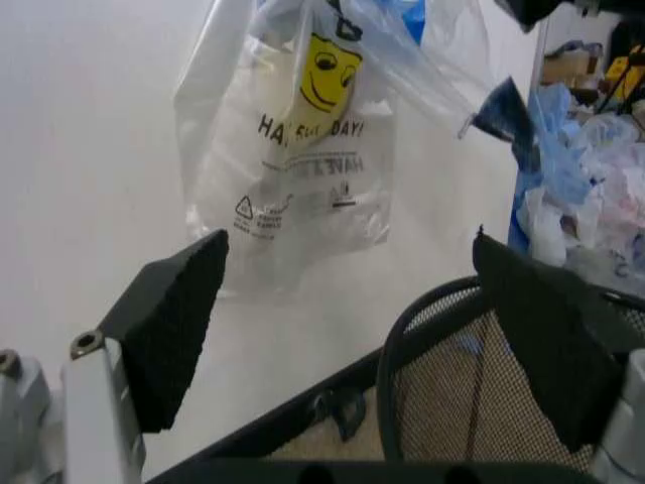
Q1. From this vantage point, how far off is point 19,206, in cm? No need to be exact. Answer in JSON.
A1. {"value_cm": 27}

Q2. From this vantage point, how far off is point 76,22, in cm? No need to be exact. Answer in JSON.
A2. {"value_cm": 26}

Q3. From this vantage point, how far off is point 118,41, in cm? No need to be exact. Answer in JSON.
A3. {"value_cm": 28}

